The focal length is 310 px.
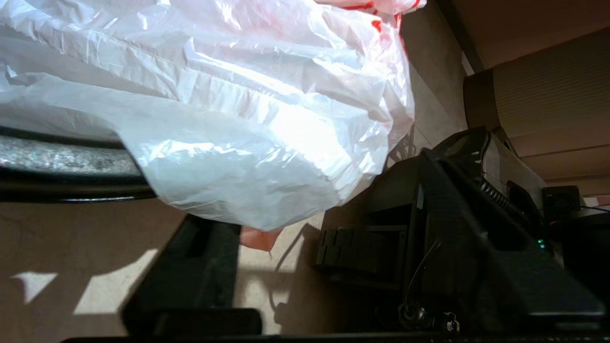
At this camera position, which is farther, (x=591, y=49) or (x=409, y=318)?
(x=591, y=49)

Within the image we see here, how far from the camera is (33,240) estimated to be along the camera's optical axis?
26.8 cm

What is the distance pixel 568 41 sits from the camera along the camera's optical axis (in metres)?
0.86

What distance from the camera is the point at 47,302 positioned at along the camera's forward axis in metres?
0.27

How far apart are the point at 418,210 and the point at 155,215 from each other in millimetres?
300

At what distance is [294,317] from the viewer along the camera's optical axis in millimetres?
446

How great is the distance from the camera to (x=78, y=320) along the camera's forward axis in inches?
11.19

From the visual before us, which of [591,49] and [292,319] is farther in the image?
[591,49]

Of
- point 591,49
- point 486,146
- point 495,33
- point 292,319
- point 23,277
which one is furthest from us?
point 495,33

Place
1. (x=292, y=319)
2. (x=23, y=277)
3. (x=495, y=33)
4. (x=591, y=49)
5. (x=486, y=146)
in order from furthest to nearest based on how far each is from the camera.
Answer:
(x=495, y=33) > (x=591, y=49) > (x=292, y=319) > (x=486, y=146) > (x=23, y=277)

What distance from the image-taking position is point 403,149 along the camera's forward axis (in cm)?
72.7

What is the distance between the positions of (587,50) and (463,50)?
0.33 meters

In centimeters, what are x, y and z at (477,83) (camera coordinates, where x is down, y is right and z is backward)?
(-29.4, 55.5, -99.3)

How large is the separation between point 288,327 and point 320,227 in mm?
151

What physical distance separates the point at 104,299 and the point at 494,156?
458 mm

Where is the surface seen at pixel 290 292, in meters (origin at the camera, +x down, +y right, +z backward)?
(0.169, -0.020, -0.447)

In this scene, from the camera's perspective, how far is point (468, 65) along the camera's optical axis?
1.07 meters

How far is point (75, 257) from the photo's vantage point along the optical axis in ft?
0.94

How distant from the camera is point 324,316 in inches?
18.75

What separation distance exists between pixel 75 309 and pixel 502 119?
3.620 ft

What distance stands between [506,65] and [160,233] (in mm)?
1078

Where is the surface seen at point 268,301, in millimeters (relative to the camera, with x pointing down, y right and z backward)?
(174, -50, -426)

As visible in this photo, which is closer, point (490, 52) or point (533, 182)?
point (533, 182)
